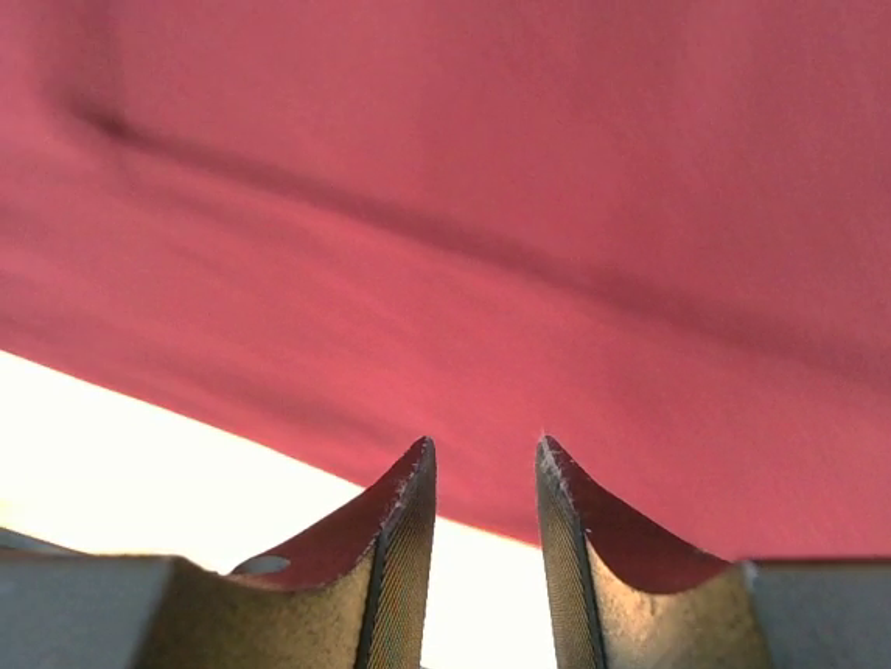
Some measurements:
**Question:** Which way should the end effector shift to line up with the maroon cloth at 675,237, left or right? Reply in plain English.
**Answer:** To reach the maroon cloth at 675,237, the hand has to go right.

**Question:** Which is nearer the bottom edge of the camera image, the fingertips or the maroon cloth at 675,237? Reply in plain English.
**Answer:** The fingertips are closer to the bottom edge than the maroon cloth at 675,237.

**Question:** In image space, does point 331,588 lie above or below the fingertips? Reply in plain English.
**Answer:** Point 331,588 appears below the fingertips in the image.

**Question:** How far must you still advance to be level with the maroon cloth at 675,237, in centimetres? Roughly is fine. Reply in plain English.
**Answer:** The gripper's remaining advance to be level with the maroon cloth at 675,237 is 7 centimetres.

